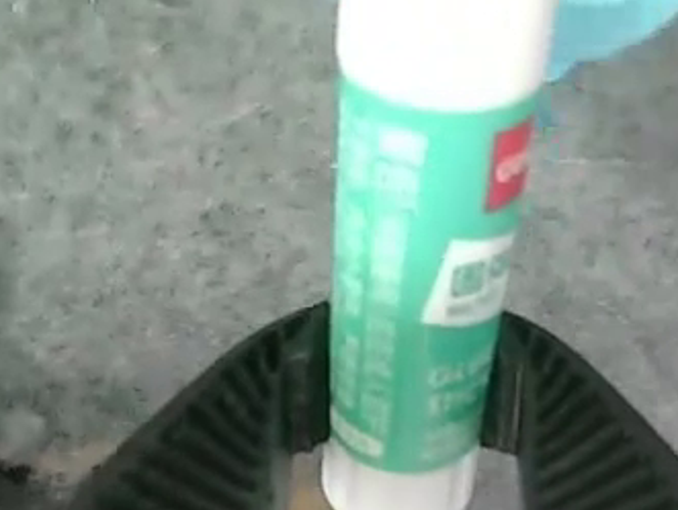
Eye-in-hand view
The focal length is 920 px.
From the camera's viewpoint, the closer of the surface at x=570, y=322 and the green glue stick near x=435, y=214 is the green glue stick near x=435, y=214.
